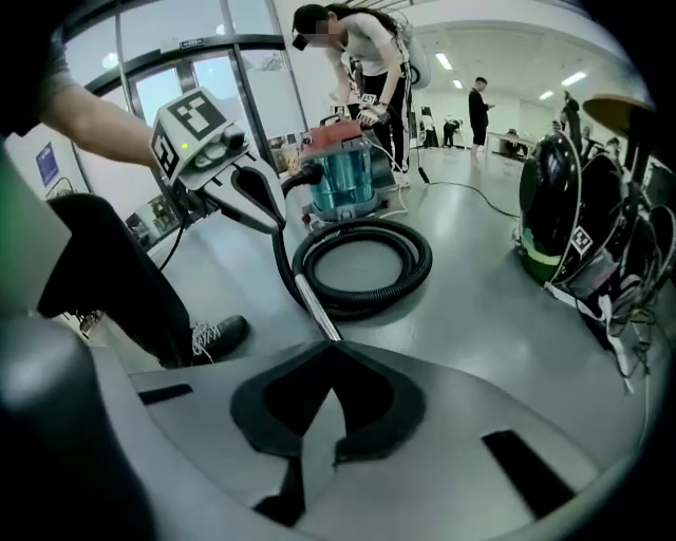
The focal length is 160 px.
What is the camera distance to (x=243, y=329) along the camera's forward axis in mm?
419

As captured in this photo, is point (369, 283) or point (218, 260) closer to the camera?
point (369, 283)

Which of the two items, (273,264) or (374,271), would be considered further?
(273,264)

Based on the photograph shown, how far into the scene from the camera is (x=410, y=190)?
97.0 centimetres

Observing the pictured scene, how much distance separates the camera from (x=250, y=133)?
202.2cm

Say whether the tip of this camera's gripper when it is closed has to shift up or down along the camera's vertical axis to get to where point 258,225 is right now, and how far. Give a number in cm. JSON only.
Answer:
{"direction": "up", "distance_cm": 10.2}

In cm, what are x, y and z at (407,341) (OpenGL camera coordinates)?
(16.9, -17.8, -32.8)

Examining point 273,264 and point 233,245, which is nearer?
point 273,264

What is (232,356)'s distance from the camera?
1.256 feet

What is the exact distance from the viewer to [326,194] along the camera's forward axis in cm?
67.4

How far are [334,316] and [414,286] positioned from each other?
0.723ft

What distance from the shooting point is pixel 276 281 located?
59.0 centimetres

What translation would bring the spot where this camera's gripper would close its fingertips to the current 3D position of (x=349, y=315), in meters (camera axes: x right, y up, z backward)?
(0.046, -0.077, -0.290)

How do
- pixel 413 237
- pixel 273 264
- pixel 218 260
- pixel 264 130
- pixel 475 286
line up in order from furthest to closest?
1. pixel 264 130
2. pixel 218 260
3. pixel 273 264
4. pixel 413 237
5. pixel 475 286

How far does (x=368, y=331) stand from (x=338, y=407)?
0.18m

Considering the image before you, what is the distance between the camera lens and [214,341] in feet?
1.17

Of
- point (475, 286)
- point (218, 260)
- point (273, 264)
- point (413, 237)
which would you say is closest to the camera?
point (475, 286)

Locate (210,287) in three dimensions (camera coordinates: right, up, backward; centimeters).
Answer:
(-59.9, -11.3, -65.9)

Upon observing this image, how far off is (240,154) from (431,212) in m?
0.82

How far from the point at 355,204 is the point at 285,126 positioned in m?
3.02

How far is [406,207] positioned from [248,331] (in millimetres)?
908

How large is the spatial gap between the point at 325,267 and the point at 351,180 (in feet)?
1.27

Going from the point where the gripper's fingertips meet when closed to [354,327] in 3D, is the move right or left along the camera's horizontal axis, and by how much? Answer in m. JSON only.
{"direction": "right", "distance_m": 0.059}

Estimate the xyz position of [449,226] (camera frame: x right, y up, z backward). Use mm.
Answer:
(502, 165, -596)

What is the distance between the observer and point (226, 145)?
0.15 meters

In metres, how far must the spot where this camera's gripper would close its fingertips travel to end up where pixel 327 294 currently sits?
0.31

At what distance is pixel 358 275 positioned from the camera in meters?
0.52
